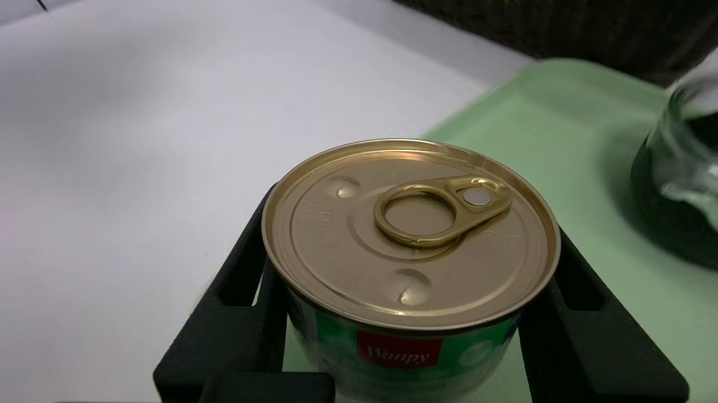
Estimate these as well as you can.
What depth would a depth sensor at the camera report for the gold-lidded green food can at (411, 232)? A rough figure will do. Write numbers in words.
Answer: Nine centimetres.
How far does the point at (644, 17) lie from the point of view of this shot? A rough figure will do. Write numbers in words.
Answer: Nineteen centimetres.
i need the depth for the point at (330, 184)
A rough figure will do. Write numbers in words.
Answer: Ten centimetres.
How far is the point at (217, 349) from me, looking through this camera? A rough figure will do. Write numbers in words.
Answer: Seven centimetres.
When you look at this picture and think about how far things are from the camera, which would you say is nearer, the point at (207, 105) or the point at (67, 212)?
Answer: The point at (67, 212).
